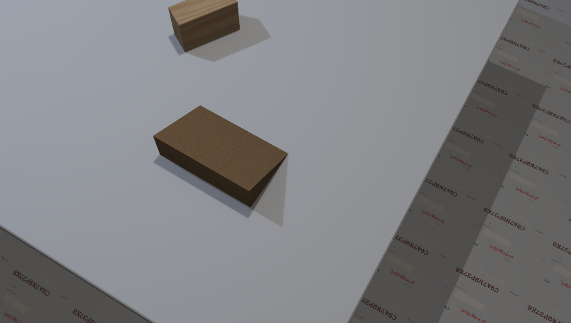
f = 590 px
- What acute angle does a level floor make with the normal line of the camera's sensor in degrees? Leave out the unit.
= 62
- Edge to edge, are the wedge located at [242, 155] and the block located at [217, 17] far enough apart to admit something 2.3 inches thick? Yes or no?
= Yes.
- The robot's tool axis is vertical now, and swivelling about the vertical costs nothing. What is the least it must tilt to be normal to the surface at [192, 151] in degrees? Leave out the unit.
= 28
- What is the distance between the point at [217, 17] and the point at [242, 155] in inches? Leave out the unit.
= 9.2
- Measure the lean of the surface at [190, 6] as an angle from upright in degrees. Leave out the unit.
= 90
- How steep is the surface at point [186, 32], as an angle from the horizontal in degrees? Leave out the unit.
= 90
